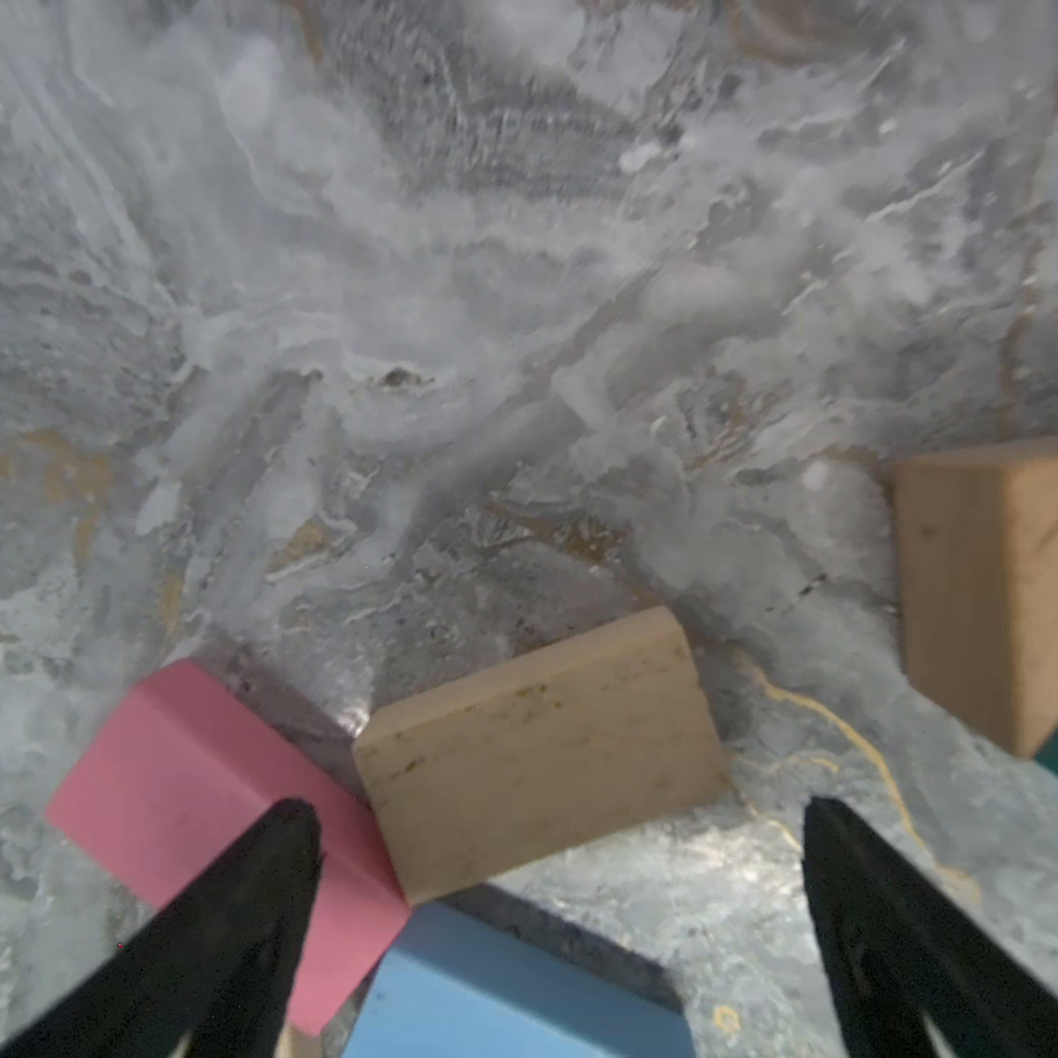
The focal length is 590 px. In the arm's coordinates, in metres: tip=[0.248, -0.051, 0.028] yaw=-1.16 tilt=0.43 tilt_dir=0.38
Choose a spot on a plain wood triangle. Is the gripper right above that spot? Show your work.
Plain wood triangle: at (1039, 567)
Where the gripper would land: (561, 813)
Gap right in the image ~ 0.068 m
Gap up in the image ~ 0.043 m
Image right, in the arm's axes = (cos(yaw), sin(yaw)) = (cos(-1.16), sin(-1.16)) = (0.399, -0.917)
Image up, in the arm's axes = (-sin(yaw), cos(yaw)) = (0.917, 0.399)
Move = gap right * image right + gap up * image up = 0.068 * (0.399, -0.917) + 0.043 * (0.917, 0.399) = (0.067, -0.045) m
New position = tip + move = (0.248, -0.051) + (0.067, -0.045) = (0.315, -0.096) m
Length of the move = sqrt(0.067**2 + (-0.045)**2) = 0.081 m
Lined up (within 0.02 m)? 0.081 >= 0.02, so no
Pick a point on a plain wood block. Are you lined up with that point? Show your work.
Plain wood block: at (533, 750)
Where the gripper would land: (561, 813)
Gap right in the image ~ -0.005 m
Gap up in the image ~ 0.011 m
Image right, in the arm's axes = (cos(yaw), sin(yaw)) = (cos(-1.16), sin(-1.16)) = (0.399, -0.917)
Image up, in the arm's axes = (-sin(yaw), cos(yaw)) = (0.917, 0.399)
Move = gap right * image right + gap up * image up = -0.005 * (0.399, -0.917) + 0.011 * (0.917, 0.399) = (0.008, 0.009) m
New position = tip + move = (0.248, -0.051) + (0.008, 0.009) = (0.256, -0.042) m
Length of the move = sqrt(0.008**2 + 0.009**2) = 0.012 m
Lined up (within 0.02 m)? 0.012 < 0.02, so yes
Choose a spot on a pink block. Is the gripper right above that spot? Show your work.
Pink block: at (185, 789)
Where the gripper would land: (561, 813)
Gap right in the image ~ -0.065 m
Gap up in the image ~ 0.004 m
Image right, in the arm's axes = (cos(yaw), sin(yaw)) = (cos(-1.16), sin(-1.16)) = (0.399, -0.917)
Image up, in the arm's axes = (-sin(yaw), cos(yaw)) = (0.917, 0.399)
Move = gap right * image right + gap up * image up = -0.065 * (0.399, -0.917) + 0.004 * (0.917, 0.399) = (-0.022, 0.061) m
New position = tip + move = (0.248, -0.051) + (-0.022, 0.061) = (0.226, 0.010) m
Length of the move = sqrt((-0.022)**2 + 0.061**2) = 0.065 m
Lined up (within 0.02 m)? 0.065 >= 0.02, so no
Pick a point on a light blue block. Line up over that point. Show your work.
Light blue block: at (505, 989)
Where the gripper would land: (561, 813)
Gap right in the image ~ -0.010 m
Gap up in the image ~ -0.031 m
Image right, in the arm's axes = (cos(yaw), sin(yaw)) = (cos(-1.16), sin(-1.16)) = (0.399, -0.917)
Image up, in the arm's axes = (-sin(yaw), cos(yaw)) = (0.917, 0.399)
Move = gap right * image right + gap up * image up = -0.010 * (0.399, -0.917) + (-0.031) * (0.917, 0.399) = (-0.032, -0.003) m
New position = tip + move = (0.248, -0.051) + (-0.032, -0.003) = (0.216, -0.054) m
Length of the move = sqrt((-0.032)**2 + (-0.003)**2) = 0.032 m
Lined up already (within 0.02 m)? 0.032 >= 0.02, so no
